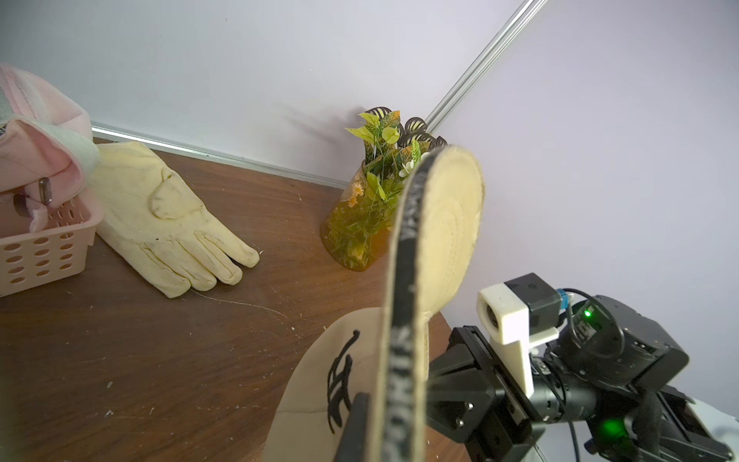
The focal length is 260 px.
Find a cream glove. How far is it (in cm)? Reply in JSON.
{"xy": [157, 226], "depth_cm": 33.6}
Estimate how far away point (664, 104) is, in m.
0.459
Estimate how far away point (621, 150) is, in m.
0.495
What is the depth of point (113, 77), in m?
0.347
